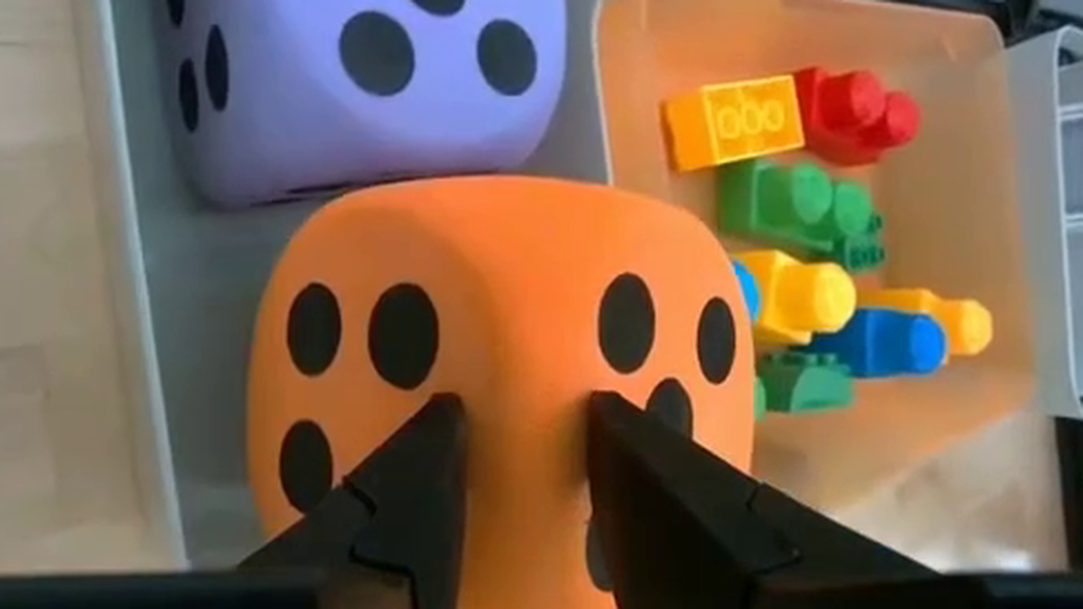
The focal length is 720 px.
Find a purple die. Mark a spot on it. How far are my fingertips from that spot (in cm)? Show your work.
Where the fingertips would meet: pixel (522, 417), depth ≈ 11.0 cm
Purple die: pixel (362, 27), depth ≈ 13.9 cm
Ahead = object depth - fingertip depth = 13.9 - 11.0 = 2.9 cm
Right of the fingertips ≈ -2.8 cm
Down from the fingertips ≈ -7.0 cm
Distance = sqrt(ahead^2 + right^2 + down^2) = sqrt(2.9^2 + (-2.8)^2 + (-7.0)^2) = 8.1 cm
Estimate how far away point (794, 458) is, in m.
0.331
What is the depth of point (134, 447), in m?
0.191
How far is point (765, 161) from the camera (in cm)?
31.6
